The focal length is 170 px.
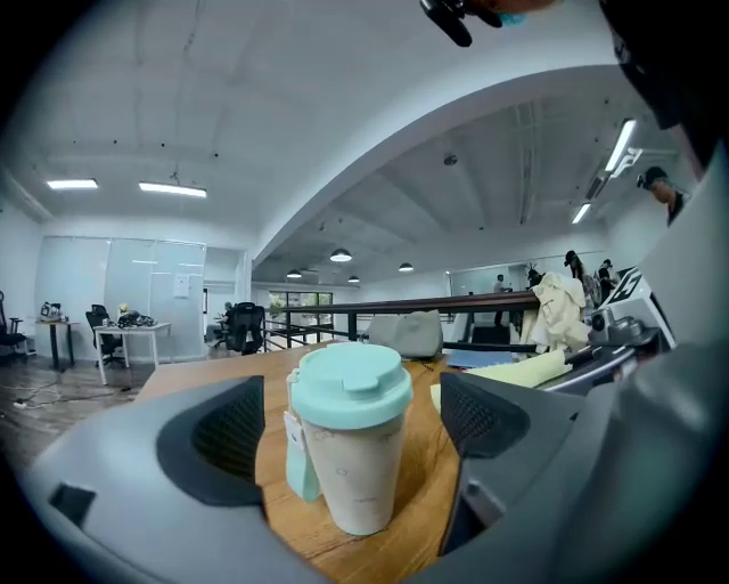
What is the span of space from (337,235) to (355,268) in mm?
1457

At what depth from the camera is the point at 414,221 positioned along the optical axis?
4.649 meters

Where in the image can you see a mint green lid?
(351, 395)

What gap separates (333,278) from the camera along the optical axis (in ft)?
20.233

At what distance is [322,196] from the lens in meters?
1.679

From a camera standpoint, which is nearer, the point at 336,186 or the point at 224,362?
the point at 224,362

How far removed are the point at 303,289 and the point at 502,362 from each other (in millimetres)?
6183

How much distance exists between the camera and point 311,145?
1.896 meters

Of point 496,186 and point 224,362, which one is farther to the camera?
point 496,186

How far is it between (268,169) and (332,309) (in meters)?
3.079

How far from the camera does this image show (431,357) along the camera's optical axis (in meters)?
0.626

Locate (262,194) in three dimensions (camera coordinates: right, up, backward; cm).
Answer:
(-218.4, 217.3, -323.9)

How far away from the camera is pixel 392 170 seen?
9.526 feet

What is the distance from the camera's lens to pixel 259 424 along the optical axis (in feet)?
0.209

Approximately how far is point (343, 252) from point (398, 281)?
8.490 feet

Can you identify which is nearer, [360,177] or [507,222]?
[360,177]

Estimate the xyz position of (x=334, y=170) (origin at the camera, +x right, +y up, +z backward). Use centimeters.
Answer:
(-25.0, 115.4, -143.0)

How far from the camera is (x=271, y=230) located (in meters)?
2.713
